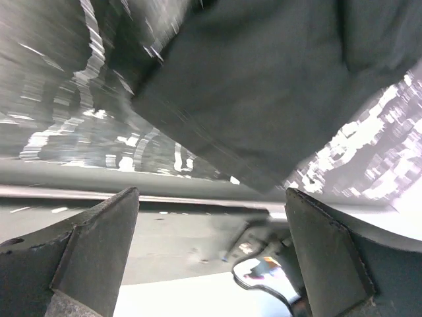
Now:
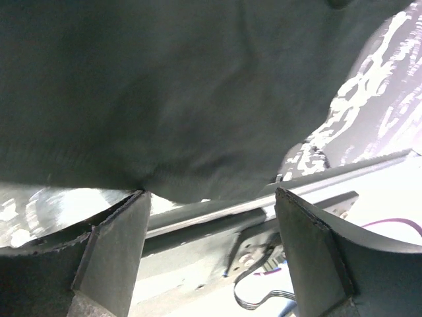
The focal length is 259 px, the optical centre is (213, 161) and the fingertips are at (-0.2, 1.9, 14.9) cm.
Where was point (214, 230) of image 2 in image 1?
[230, 212]
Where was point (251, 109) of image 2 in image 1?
[285, 122]
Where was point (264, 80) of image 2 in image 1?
[298, 106]
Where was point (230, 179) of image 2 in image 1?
[255, 168]
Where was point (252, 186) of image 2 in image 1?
[267, 182]
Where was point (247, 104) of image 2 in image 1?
[283, 117]
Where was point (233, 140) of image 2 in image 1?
[266, 140]
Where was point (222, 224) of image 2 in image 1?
[238, 210]
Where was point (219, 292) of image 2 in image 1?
[214, 277]
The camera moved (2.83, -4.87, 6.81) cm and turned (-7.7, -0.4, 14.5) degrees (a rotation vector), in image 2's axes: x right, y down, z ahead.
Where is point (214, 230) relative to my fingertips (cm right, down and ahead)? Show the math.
Same point in image 1: (230, 212)
Lens distortion: small
With the camera's turn undone = (230, 212) rotated by (7.7, 0.4, -14.5) degrees = (239, 171)
Disparity in y = 171 - 230 = -59 px
Pixels from centre = 171 - 161 = 10 px
Depth = (focal length * move down - pixels from centre * move ahead) / disparity = (259 * (-4.87) - 10 * 6.81) / (-59) = (-1261.33 - 68.1) / (-59) = -1329.43 / (-59) = 22.5 cm
Right of the camera = (x - centre x) * depth / focal length = (214 - 213) * 22.5 / 259 = 0.1 cm
Down from the camera = (y - centre y) * depth / focal length = (230 - 161) * 22.5 / 259 = 6.0 cm
Offset = (right, down, depth) - fingertips = (0.1, 6.0, 22.5) - (-0.2, 1.9, 14.9) = (0.3, 4.1, 7.6) cm
If I closed now, would that point be between the fingertips? no
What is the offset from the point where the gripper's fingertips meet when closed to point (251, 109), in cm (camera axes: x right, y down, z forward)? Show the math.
Same point in image 1: (285, 122)
Lens distortion: small
With the camera's turn undone = (285, 122) rotated by (7.7, 0.4, -14.5) degrees = (272, 68)
Disparity in y = 68 - 109 = -41 px
Pixels from centre = 68 - 161 = -93 px
Depth = (focal length * move down - pixels from centre * move ahead) / disparity = (259 * (-4.87) - (-93) * 6.81) / (-41) = (-1261.33 - (-633.33)) / (-41) = -628 / (-41) = 15.3 cm
Right of the camera = (x - centre x) * depth / focal length = (251 - 213) * 15.3 / 259 = 2.2 cm
Down from the camera = (y - centre y) * depth / focal length = (109 - 161) * 15.3 / 259 = -3.1 cm
Offset = (right, down, depth) - fingertips = (2.2, -3.1, 15.3) - (-0.2, 1.9, 14.9) = (2.4, -5.0, 0.4) cm
If I closed now, would that point be between the fingertips? no
